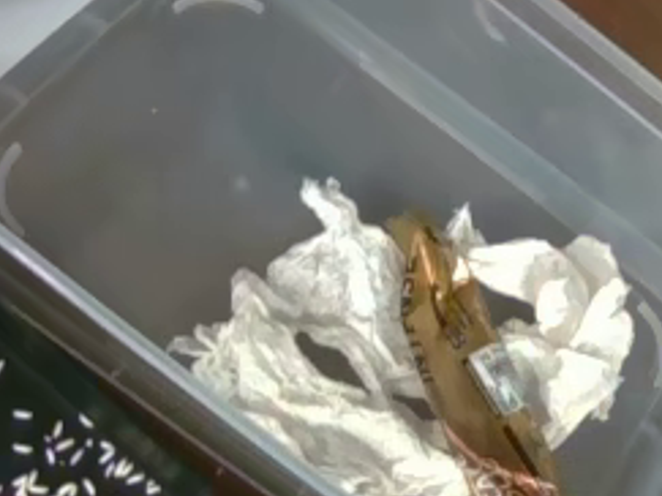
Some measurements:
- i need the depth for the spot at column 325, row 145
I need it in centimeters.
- 40.3 centimeters, roughly.
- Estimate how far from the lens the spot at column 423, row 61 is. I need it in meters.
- It's 0.406 meters away.
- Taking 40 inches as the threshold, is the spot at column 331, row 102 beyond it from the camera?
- No.
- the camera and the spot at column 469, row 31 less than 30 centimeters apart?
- No.
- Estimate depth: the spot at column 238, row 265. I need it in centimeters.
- 37.9 centimeters.
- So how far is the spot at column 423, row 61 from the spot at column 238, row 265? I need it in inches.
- Estimated: 4.9 inches.
